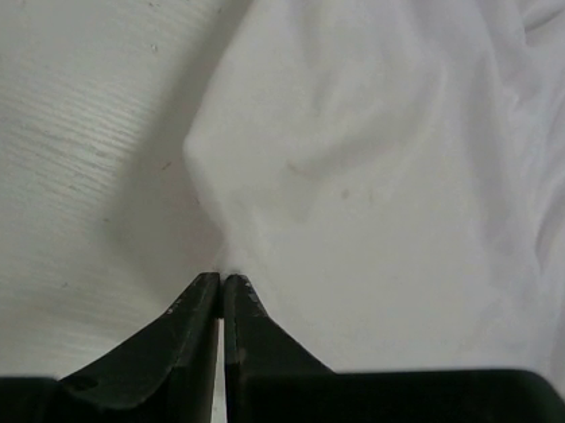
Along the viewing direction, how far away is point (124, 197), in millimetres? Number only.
193
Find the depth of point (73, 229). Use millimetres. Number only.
181
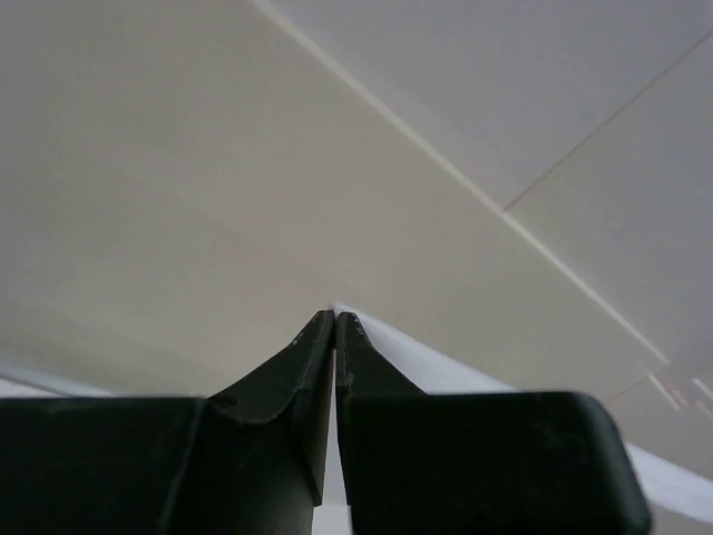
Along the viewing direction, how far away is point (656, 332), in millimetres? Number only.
743
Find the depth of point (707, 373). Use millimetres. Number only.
850
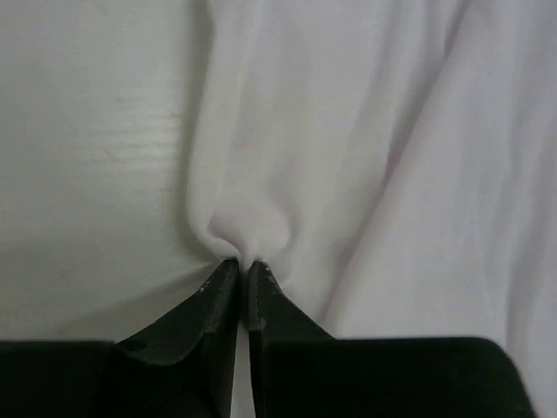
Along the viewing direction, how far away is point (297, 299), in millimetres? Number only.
159
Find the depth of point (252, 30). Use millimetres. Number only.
149
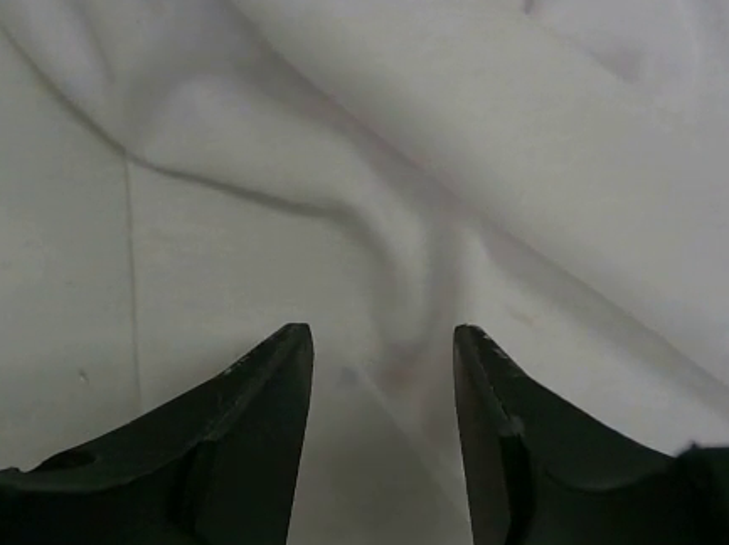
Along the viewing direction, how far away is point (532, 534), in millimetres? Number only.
67
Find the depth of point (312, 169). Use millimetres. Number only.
176
